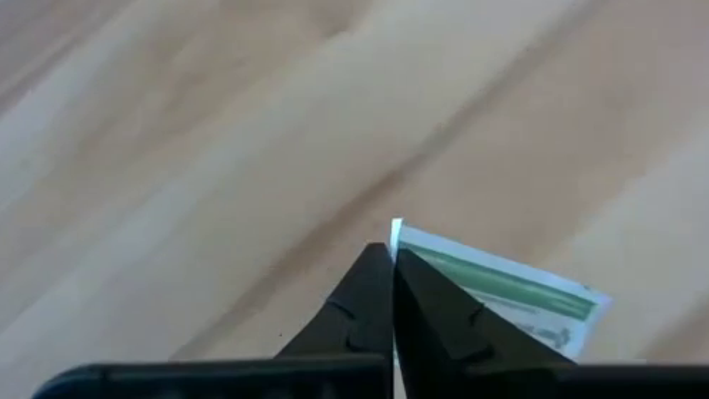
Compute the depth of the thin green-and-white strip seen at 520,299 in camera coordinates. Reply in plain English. The depth is 137 millimeters.
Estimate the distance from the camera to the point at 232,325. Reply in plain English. 136 millimeters, roughly.
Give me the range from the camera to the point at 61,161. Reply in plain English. Estimated at 128 millimeters.
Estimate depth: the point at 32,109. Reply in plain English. Somewhere near 125 millimeters.
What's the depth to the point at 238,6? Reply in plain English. 123 millimeters or so.
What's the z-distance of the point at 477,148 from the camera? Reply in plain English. The depth is 131 millimeters.
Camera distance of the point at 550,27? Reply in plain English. About 127 millimeters.
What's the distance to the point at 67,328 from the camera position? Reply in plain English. Approximately 135 millimeters.
